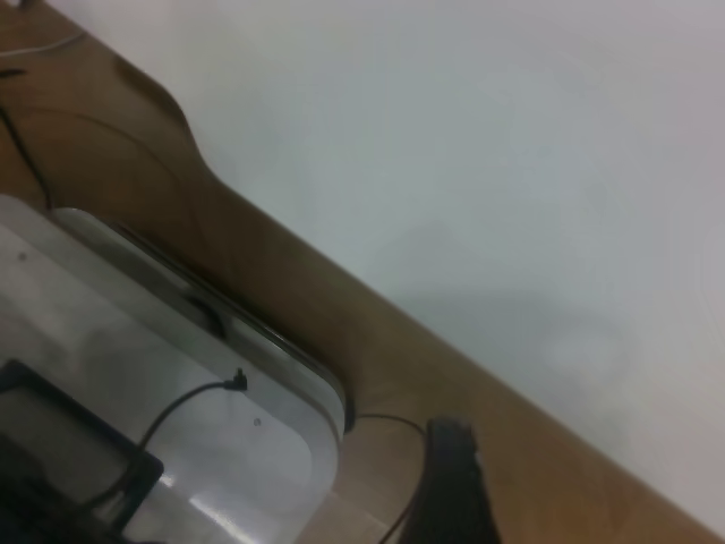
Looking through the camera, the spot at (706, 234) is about 40 cm away.
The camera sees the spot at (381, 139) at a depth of 41 cm.
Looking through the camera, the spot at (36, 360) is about 74 cm away.
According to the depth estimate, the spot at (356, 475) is 131 cm from the camera.
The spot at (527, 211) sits 40 cm from the camera.
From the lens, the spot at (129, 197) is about 140 cm away.
